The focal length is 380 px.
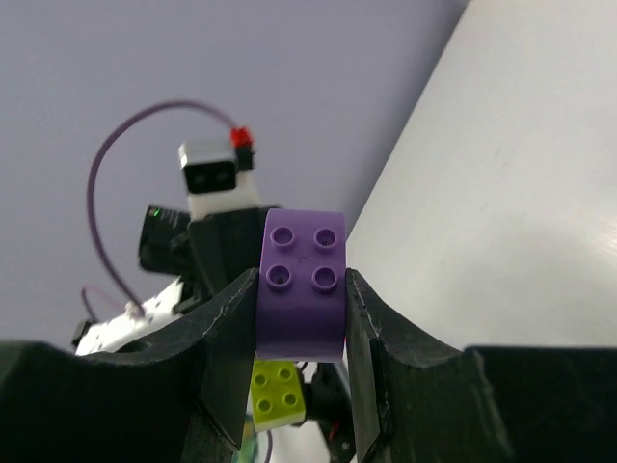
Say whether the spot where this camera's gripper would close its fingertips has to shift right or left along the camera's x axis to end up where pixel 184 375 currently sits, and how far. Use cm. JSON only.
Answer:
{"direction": "left", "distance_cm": 1.7}

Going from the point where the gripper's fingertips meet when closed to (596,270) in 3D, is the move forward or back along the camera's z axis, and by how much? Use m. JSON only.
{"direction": "forward", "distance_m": 0.220}

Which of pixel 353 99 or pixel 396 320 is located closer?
pixel 396 320

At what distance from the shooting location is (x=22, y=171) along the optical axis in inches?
26.46

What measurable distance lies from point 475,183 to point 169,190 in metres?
0.56

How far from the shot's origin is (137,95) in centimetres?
67.5

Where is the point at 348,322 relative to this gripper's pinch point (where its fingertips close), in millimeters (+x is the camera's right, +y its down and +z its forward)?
(15, 11, -31)

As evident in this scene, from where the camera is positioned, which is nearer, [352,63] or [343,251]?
[343,251]

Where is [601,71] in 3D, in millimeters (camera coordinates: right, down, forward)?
(325, -180, 427)

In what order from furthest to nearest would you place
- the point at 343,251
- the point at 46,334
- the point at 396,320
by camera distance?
the point at 46,334
the point at 343,251
the point at 396,320

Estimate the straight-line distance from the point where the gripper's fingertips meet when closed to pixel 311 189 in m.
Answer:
0.70

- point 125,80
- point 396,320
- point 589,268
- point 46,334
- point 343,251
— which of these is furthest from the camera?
point 46,334

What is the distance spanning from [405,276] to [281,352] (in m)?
0.52

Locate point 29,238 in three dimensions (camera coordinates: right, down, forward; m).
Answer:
(-0.551, 0.018, 0.720)

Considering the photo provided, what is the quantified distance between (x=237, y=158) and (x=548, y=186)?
0.37 metres

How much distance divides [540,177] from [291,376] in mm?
392

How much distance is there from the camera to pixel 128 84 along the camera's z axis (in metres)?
0.66

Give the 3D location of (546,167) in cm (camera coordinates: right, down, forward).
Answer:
(27.8, -7.5, 45.3)

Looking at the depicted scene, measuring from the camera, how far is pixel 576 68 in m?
0.46

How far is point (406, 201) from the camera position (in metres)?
0.69

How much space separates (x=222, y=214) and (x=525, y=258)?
35.2cm

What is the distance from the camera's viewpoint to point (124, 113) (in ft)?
2.23

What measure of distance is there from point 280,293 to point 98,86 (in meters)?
0.69

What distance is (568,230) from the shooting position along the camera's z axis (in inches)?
15.99

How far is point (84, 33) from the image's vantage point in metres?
0.62

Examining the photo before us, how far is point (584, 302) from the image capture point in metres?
0.37
